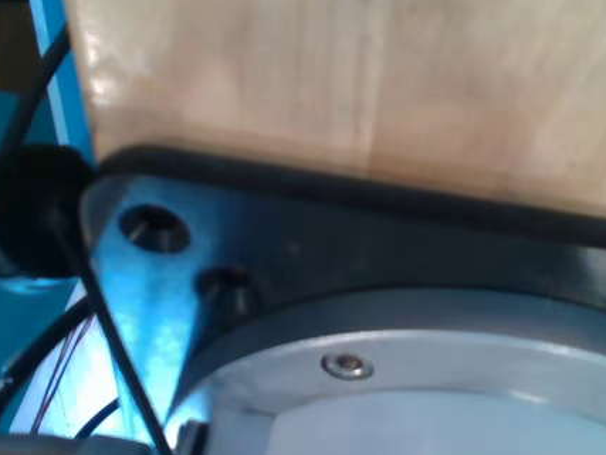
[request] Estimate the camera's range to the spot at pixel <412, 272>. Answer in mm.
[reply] 139 mm
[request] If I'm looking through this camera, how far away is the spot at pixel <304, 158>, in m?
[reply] 0.133 m
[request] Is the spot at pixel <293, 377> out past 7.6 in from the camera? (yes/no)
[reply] No
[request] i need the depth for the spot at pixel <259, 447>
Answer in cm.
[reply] 14.5 cm
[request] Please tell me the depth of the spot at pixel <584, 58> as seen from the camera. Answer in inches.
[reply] 4.4 in
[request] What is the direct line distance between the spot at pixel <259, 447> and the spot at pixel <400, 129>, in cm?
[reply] 5.9 cm
